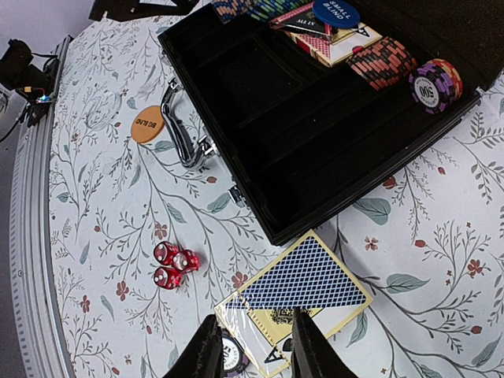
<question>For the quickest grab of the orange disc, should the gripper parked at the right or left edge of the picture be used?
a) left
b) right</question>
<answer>a</answer>
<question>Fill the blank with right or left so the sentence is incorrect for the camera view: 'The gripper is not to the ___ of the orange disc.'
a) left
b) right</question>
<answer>b</answer>
